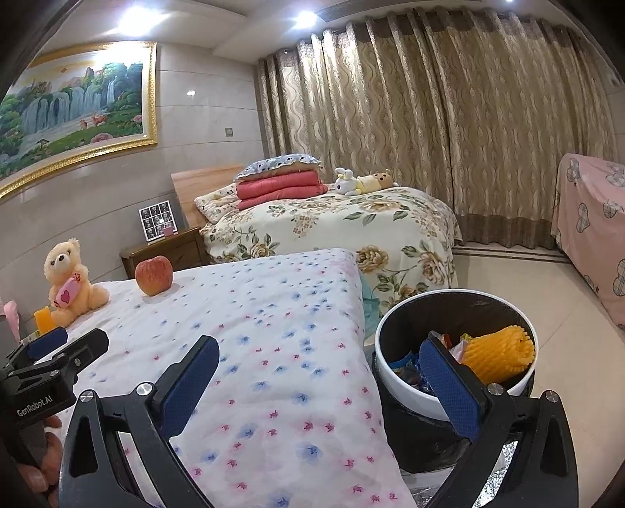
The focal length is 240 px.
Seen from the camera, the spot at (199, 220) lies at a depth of 5 feet.
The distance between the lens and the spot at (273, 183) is 5 feet.
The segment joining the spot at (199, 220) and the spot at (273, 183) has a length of 2 feet.
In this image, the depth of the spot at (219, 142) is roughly 6 feet.
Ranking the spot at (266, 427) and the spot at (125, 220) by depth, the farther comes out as the spot at (125, 220).
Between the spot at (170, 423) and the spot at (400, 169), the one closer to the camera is the spot at (170, 423).
